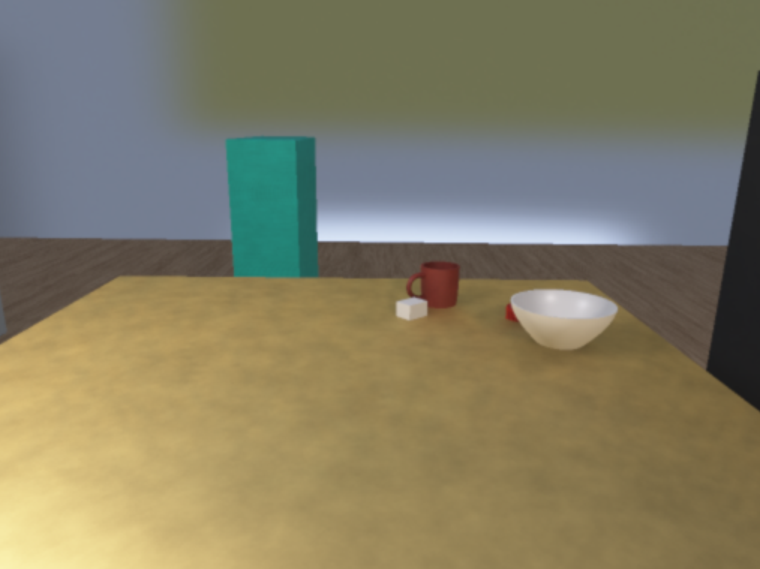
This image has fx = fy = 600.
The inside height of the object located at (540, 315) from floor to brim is 2.5 inches.
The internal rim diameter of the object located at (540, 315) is 6.4 inches.
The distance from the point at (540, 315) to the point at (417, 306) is 10.1 inches.
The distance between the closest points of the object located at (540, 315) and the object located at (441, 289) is 6.3 inches.
